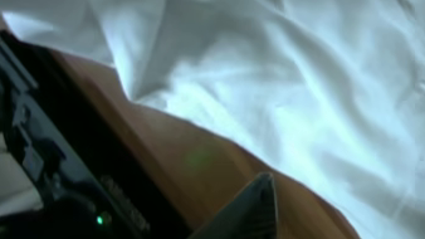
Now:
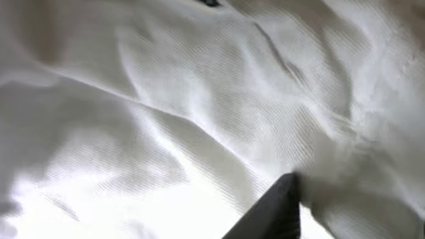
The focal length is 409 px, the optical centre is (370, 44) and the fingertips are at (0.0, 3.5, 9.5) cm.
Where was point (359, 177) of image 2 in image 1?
out of view
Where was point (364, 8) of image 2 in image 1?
out of view
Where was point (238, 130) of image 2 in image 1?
[355, 43]
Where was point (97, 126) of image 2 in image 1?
[242, 32]
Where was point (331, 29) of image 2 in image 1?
out of view
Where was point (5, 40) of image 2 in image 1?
out of view
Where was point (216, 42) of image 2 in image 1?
out of view
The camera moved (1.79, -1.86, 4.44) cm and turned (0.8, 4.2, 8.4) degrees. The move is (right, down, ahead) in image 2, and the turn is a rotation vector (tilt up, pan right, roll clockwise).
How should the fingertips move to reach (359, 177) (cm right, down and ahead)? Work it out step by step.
In image 1: out of view, so can't triangulate
Depth by eye: about 8.9 cm
Right of the camera = (x - centre x) * depth / focal length = (359 - 370) * 8.9 / 409 = -0.2 cm
Down from the camera = (y - centre y) * depth / focal length = (177 - 44) * 8.9 / 409 = 2.9 cm
From the fingertips = (right, down, depth) - fingertips = (-0.2, 2.9, 8.9) - (0.0, 3.5, 9.5) = (-0.2, -0.6, -0.6) cm
Between the fingers? yes
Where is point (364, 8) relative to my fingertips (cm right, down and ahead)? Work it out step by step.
In image 1: out of view, so can't triangulate
Depth by eye: about 8.6 cm
Right of the camera = (x - centre x) * depth / focal length = (364 - 370) * 8.6 / 409 = -0.1 cm
Down from the camera = (y - centre y) * depth / focal length = (8 - 44) * 8.6 / 409 = -0.8 cm
From the fingertips = (right, down, depth) - fingertips = (-0.1, -0.8, 8.6) - (0.0, 3.5, 9.5) = (-0.1, -4.3, -0.9) cm
Between the fingers? no
